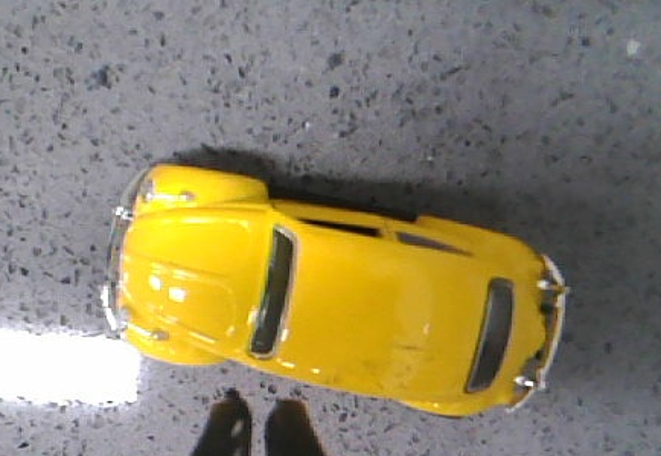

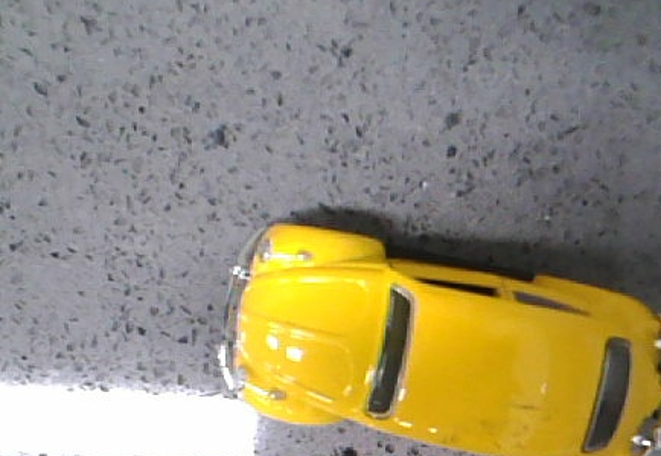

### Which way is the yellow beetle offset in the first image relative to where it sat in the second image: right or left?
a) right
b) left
b)

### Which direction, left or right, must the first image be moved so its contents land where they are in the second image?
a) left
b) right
b)

